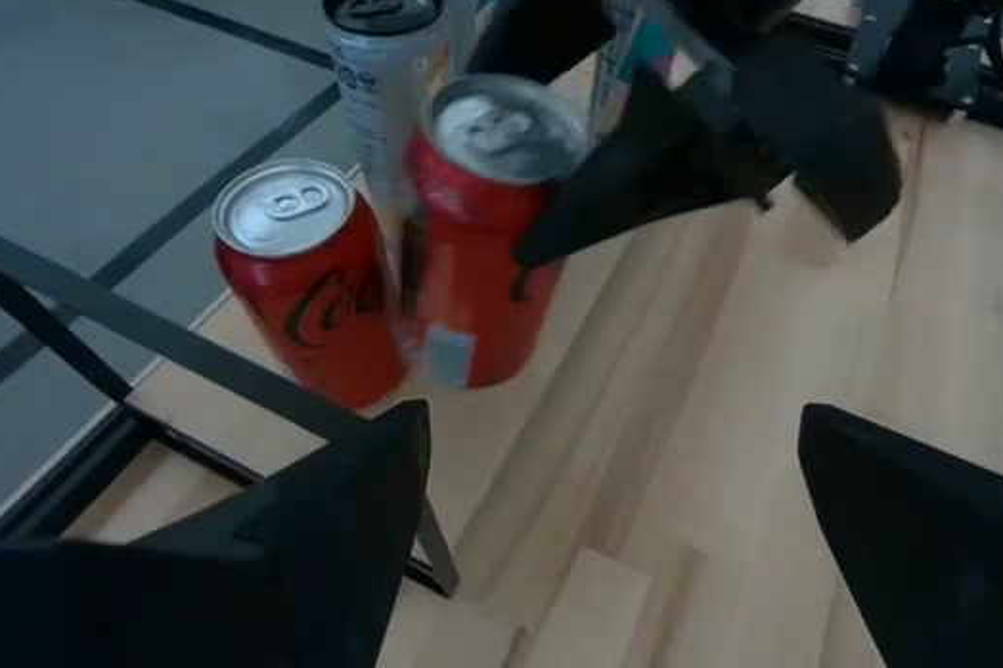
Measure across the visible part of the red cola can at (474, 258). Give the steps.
Real size ≈ 12.5 cm
Edge pixels: (447, 386), (513, 77)
Apparent size = √((513 - 447)² + (386 - 77)²) = 316 px
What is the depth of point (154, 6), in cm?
218.2
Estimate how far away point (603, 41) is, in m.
0.235
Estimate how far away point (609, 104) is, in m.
0.420
